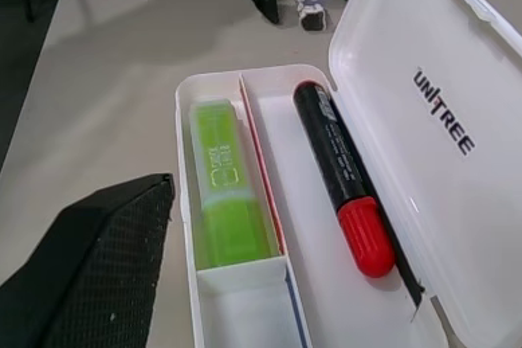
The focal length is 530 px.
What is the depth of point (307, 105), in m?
0.229
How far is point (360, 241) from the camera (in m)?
0.179
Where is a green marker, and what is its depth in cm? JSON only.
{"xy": [219, 204], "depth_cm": 18.3}
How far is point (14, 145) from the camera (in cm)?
22.3
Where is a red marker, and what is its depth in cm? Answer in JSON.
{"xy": [365, 233], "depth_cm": 17.9}
